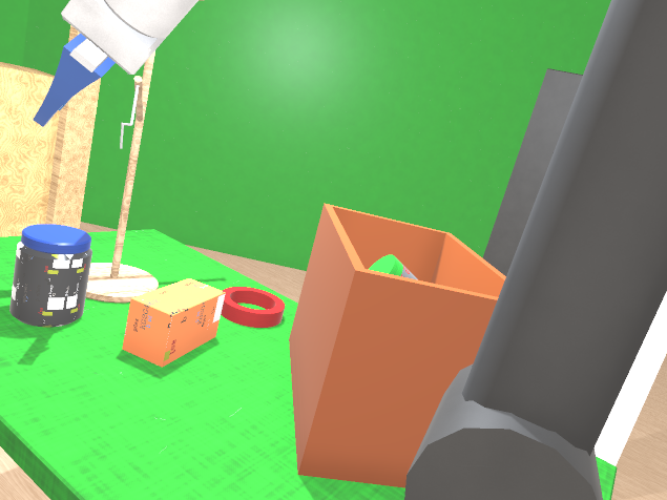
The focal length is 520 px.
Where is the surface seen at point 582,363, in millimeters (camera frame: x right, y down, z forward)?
(119, 54, 243)

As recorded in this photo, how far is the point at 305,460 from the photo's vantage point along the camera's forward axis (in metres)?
0.516

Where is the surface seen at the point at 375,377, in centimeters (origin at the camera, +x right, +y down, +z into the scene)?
(4.1, 12.2, 49.8)

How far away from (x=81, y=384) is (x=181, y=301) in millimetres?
147

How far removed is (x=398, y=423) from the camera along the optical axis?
0.516m

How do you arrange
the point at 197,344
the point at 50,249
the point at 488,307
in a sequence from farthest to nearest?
the point at 197,344
the point at 50,249
the point at 488,307

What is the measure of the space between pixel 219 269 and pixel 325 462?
575 millimetres

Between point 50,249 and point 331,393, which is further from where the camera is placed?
point 50,249

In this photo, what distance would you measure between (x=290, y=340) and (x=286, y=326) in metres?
0.066

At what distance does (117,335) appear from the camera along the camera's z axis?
0.690 m

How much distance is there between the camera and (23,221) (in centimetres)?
213.3

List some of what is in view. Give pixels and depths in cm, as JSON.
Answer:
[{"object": "jar", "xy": [50, 275], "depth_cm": 64.2}, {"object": "box", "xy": [172, 320], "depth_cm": 63.0}]

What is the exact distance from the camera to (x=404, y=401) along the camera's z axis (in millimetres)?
510

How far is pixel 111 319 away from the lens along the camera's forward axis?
0.726 metres

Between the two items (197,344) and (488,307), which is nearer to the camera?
(488,307)

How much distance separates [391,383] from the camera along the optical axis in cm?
50.2

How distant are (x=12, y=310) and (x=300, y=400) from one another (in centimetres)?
38.3

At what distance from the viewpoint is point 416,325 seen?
19.17 inches
